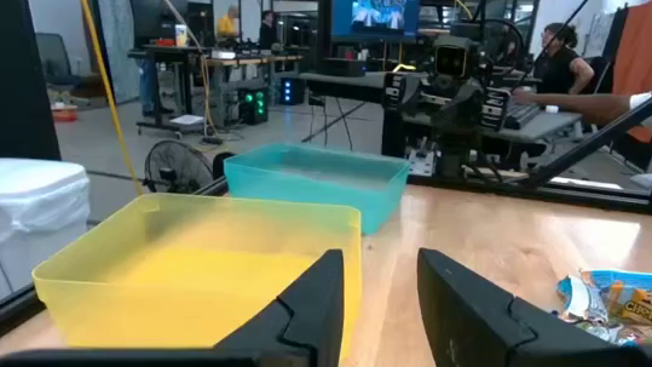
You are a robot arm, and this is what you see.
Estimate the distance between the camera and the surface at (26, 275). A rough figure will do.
About 141 centimeters.
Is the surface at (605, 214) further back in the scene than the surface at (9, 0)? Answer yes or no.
No.
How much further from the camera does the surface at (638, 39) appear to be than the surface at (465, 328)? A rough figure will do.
About 355 centimeters.
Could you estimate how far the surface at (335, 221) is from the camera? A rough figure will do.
About 47 centimeters.
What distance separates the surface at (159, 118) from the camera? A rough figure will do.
About 438 centimeters.
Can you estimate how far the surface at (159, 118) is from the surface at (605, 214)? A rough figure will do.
About 445 centimeters.
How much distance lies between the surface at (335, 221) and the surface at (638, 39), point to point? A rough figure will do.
About 457 centimeters.
